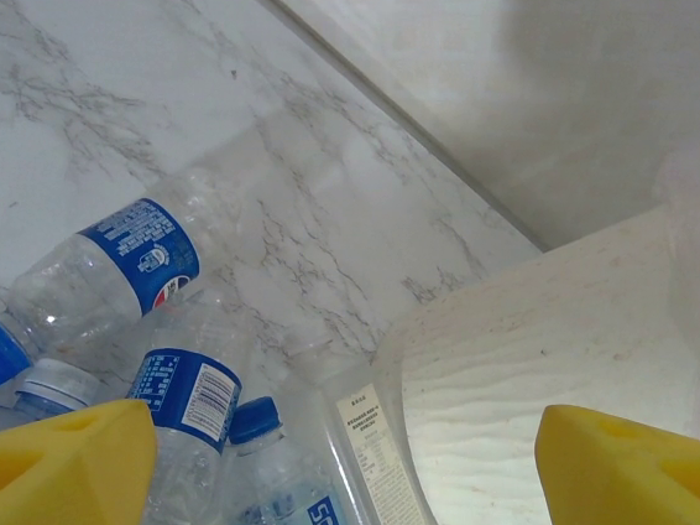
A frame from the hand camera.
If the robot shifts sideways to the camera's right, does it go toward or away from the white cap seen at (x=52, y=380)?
away from
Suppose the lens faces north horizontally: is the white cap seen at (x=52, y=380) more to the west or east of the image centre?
west
